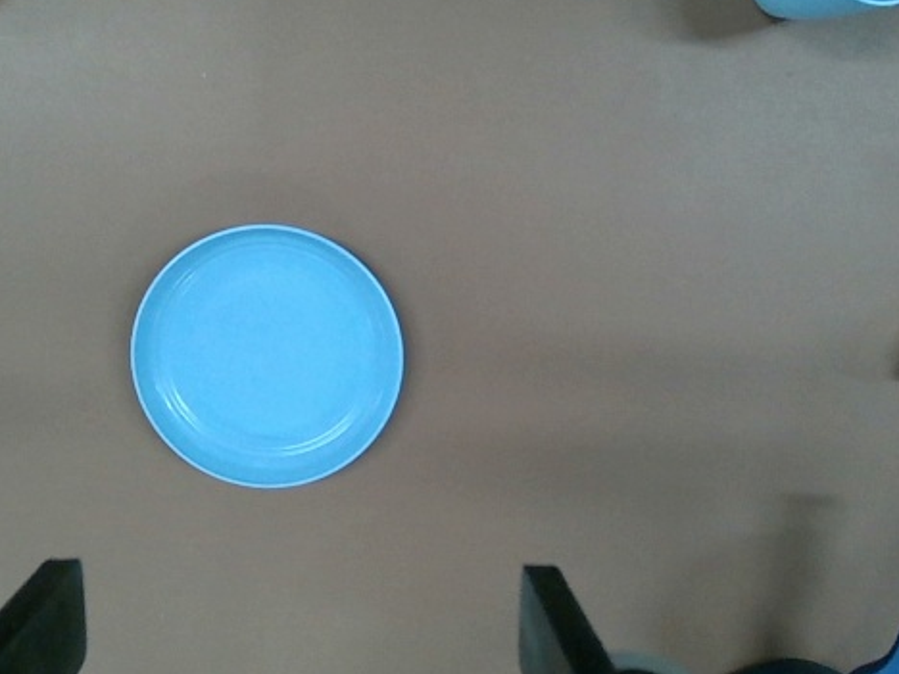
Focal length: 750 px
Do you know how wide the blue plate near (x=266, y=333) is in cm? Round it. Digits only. 20
